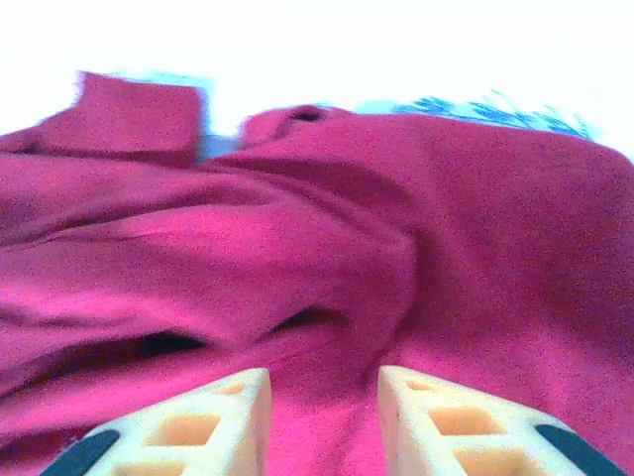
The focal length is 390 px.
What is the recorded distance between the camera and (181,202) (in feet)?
0.541

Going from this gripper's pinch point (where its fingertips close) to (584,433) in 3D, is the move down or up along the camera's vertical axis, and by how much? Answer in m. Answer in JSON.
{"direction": "down", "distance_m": 0.037}

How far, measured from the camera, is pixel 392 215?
16.2cm

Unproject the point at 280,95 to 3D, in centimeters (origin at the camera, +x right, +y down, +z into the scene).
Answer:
(-2.3, -8.3, 22.7)

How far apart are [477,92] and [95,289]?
20.3 centimetres

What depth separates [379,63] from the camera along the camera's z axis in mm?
219

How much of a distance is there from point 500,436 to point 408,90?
19.2cm

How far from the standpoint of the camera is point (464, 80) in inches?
8.29

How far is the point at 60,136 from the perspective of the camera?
0.689 feet

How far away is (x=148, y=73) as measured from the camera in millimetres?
243

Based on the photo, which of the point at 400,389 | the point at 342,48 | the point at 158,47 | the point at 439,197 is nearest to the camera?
the point at 400,389

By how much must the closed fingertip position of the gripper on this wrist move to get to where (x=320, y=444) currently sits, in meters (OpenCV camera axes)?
(-0.001, 0.037, 0.042)

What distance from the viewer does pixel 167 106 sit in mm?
205

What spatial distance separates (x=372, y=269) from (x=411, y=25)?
0.156 meters

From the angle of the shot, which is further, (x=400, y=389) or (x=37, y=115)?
(x=37, y=115)

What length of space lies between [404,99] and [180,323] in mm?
166

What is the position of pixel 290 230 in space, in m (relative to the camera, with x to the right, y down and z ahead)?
(-0.010, -0.003, 0.137)

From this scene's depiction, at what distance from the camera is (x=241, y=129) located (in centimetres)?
22.4

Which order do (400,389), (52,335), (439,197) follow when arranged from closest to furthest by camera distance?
1. (400,389)
2. (52,335)
3. (439,197)

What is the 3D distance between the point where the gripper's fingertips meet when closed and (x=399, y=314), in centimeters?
6.1

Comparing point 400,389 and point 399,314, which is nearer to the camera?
point 400,389

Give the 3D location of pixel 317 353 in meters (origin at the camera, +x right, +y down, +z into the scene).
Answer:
(-0.001, 0.041, 0.137)

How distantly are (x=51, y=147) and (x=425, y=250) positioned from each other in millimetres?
206

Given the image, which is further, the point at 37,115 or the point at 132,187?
the point at 37,115

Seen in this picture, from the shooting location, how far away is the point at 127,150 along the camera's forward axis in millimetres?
203

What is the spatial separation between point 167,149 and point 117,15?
0.400 ft

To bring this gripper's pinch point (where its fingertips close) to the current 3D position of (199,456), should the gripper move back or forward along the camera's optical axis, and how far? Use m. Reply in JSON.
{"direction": "back", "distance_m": 0.035}
